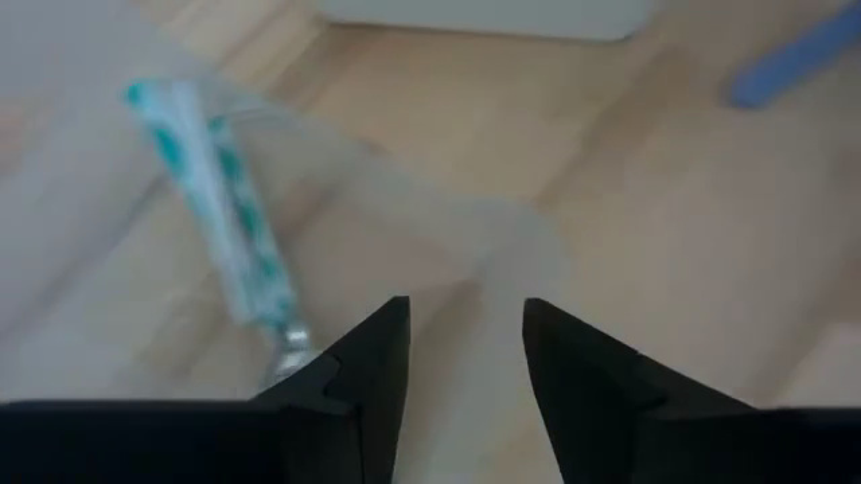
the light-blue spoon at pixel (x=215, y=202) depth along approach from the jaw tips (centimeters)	10.4
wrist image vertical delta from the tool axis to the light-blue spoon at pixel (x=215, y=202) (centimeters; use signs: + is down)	-0.5
